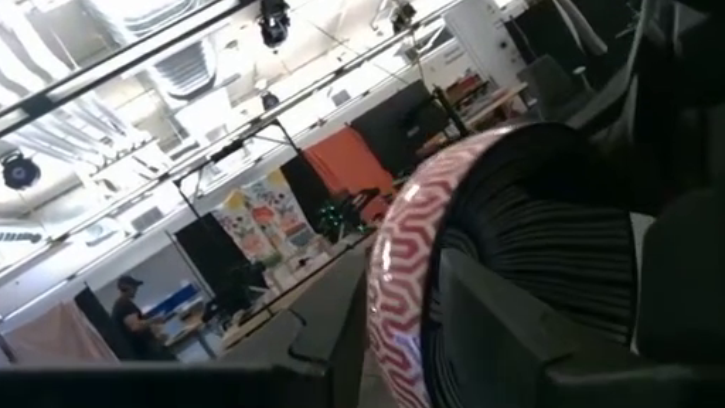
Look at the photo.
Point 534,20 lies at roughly 5.48m from the camera.
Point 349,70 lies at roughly 5.25m from the camera.
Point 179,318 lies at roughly 4.54m from the camera.
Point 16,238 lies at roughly 4.42m from the camera.
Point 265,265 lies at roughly 3.48m from the camera.
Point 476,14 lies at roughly 5.80m from the camera.
